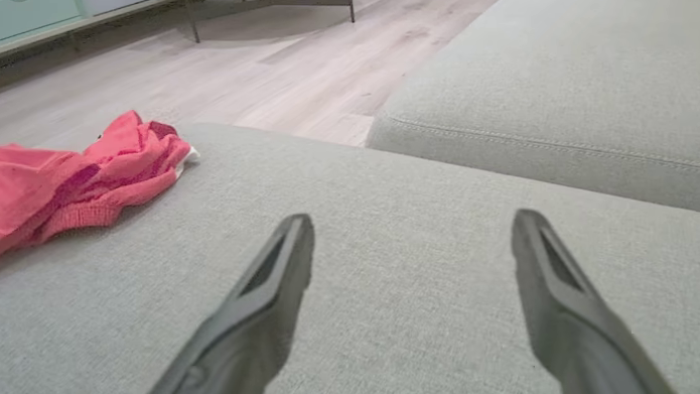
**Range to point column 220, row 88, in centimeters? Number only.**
179.5

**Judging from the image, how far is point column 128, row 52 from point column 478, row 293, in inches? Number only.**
92.9

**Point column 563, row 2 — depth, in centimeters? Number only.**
93.6

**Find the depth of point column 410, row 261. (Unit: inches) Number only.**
13.4

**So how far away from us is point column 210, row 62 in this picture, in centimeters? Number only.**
204.5

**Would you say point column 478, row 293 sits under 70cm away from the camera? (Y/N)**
Y

